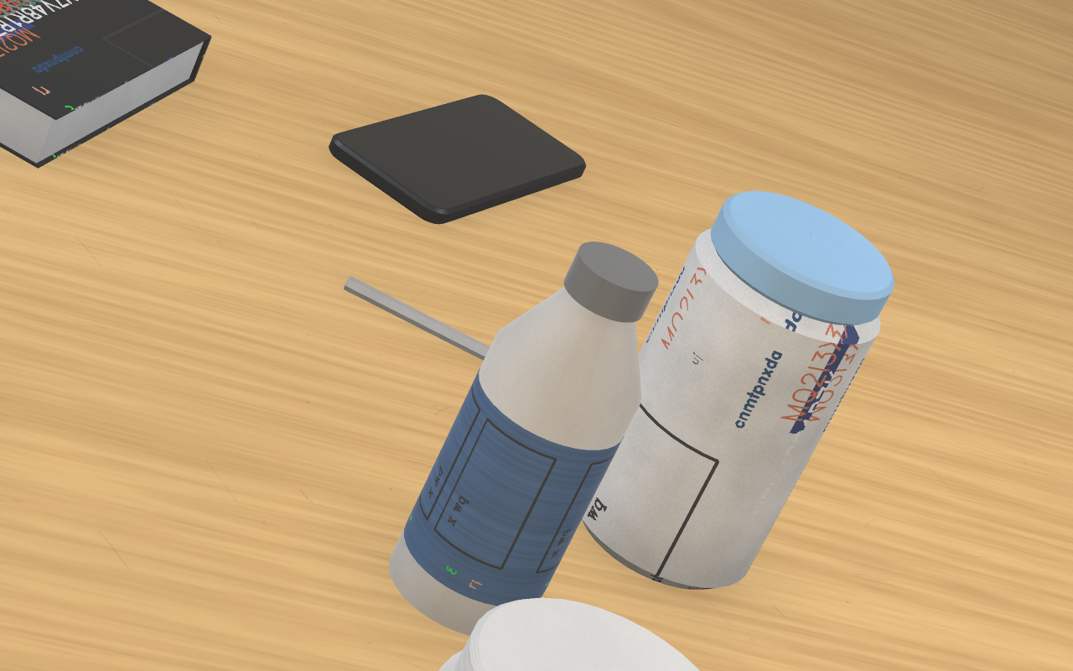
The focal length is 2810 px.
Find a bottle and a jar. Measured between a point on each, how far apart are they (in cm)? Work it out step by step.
Bottle: pixel (528, 445), depth ≈ 96.5 cm
Jar: pixel (738, 388), depth ≈ 104.0 cm
Offset in the image plane ≈ 8.0 cm
Depth offset = 104.0 − 96.5 = 7.5 cm
Distance = √(offset in the image plane² + depth offset²) = √(8.0² + 7.5²) = 11.0 cm
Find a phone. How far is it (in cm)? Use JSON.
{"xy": [457, 158], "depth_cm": 132.3}
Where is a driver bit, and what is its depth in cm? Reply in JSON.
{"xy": [417, 318], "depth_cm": 118.0}
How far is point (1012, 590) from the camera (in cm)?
120.1
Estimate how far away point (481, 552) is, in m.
0.985
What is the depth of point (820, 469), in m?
1.224
